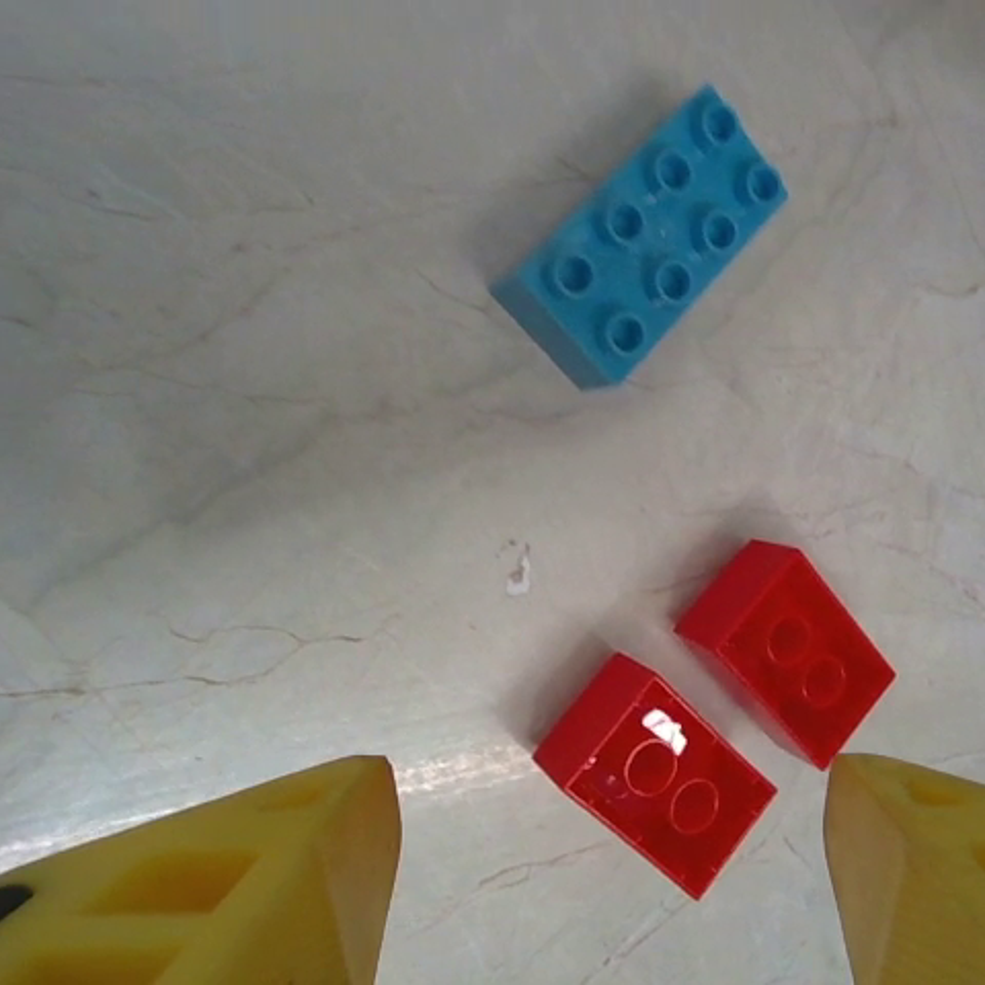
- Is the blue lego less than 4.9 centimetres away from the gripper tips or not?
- No.
